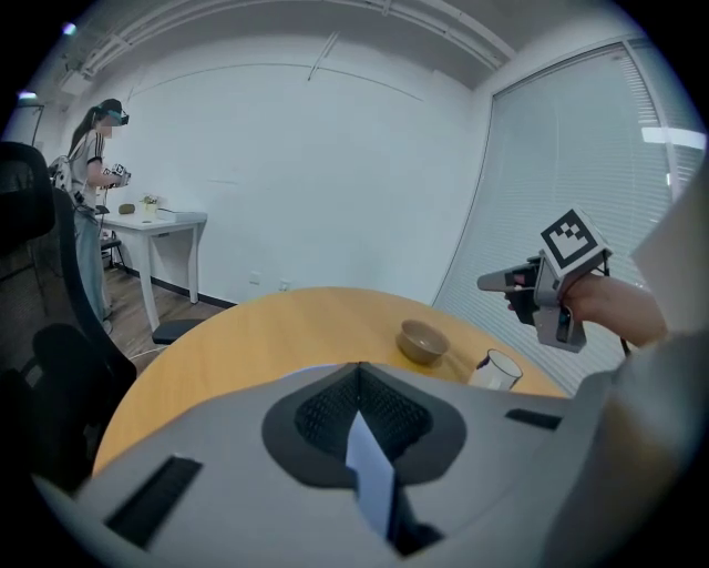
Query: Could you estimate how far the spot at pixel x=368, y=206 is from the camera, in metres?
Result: 1.127 metres from the camera.
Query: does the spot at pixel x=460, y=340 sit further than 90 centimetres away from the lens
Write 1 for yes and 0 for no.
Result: 0
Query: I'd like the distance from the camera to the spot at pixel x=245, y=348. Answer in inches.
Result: It's about 8.6 inches away.
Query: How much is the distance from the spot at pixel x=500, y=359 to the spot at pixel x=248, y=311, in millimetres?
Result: The distance is about 484 millimetres.
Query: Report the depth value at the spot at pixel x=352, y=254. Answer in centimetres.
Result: The depth is 123.8 centimetres.
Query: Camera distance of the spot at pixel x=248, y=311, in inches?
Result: That's 11.9 inches.
